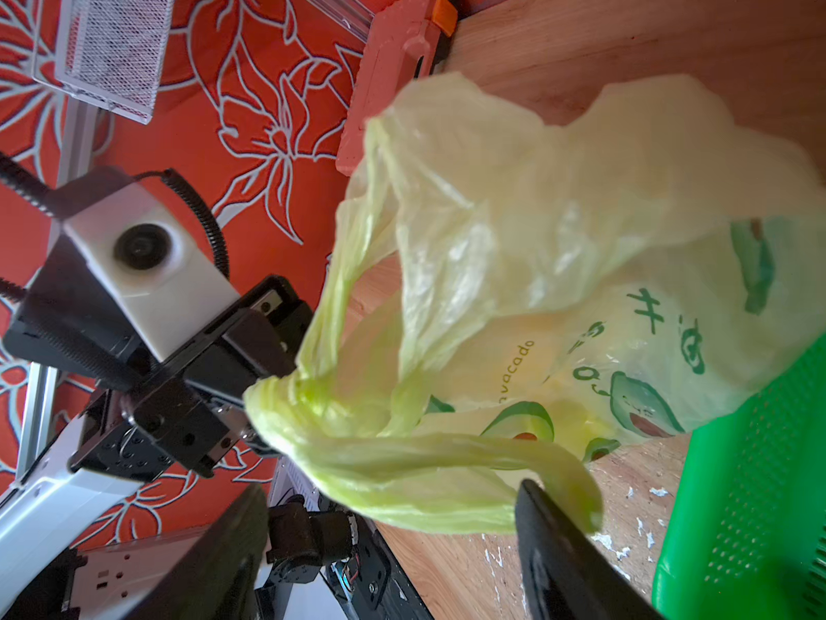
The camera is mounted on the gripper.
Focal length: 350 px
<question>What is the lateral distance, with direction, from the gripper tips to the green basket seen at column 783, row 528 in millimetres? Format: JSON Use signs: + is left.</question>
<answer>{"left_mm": -240}</answer>
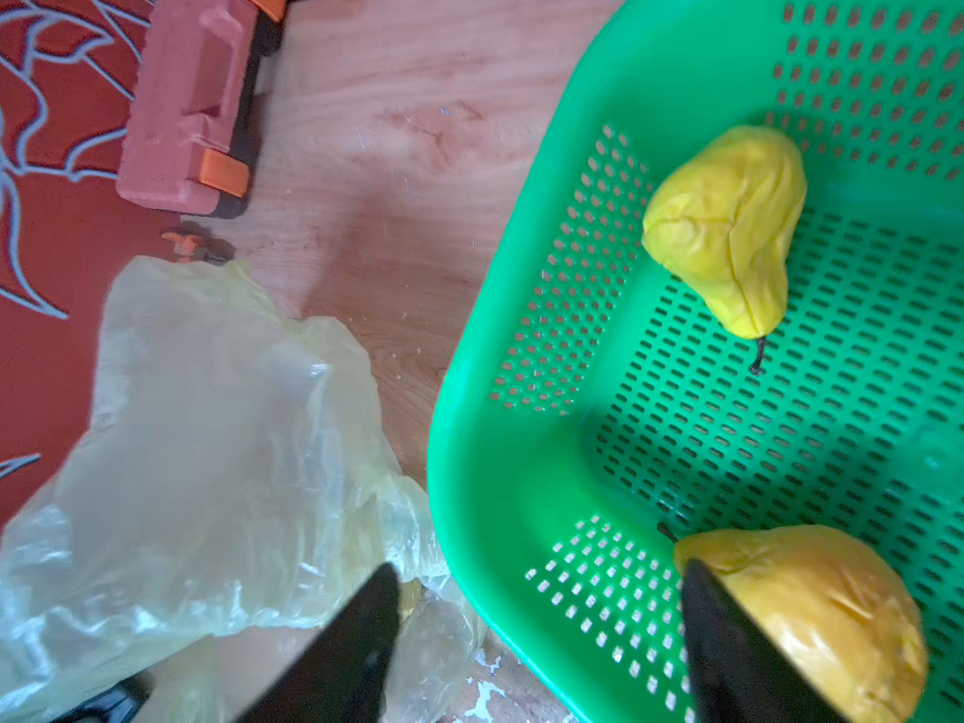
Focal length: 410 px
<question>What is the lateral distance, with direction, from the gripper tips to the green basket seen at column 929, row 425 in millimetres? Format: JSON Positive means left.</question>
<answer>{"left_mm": -173}</answer>
